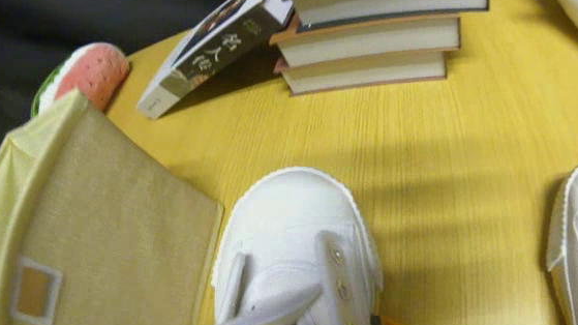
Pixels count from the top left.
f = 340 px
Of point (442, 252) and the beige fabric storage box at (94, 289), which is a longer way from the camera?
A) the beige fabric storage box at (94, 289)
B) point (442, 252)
B
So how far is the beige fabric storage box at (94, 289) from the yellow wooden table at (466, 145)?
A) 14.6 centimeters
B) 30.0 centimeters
B
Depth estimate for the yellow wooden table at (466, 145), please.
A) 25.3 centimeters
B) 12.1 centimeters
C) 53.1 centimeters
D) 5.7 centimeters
A
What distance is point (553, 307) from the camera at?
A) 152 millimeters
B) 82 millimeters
A
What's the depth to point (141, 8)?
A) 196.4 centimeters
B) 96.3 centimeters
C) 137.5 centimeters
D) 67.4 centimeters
D
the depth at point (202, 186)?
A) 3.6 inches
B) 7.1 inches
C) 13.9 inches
C
